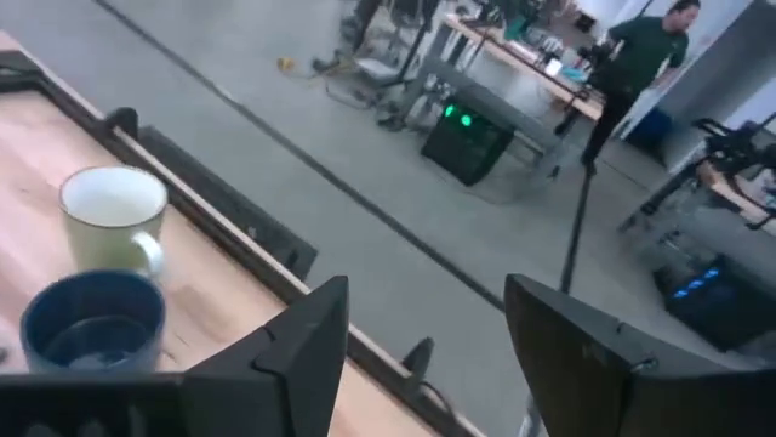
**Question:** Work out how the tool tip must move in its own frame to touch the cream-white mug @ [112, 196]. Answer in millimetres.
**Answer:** Left 300 mm, then down 63 mm, then forward 294 mm

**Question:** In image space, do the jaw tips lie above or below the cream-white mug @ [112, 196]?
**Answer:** Below

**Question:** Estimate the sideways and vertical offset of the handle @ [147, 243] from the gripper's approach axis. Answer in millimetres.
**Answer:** Left 271 mm, then down 115 mm

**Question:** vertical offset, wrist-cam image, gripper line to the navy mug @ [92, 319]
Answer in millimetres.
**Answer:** Down 183 mm

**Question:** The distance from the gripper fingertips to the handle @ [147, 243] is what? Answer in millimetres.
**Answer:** 413 mm

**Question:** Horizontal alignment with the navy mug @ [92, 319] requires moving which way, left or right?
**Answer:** Left

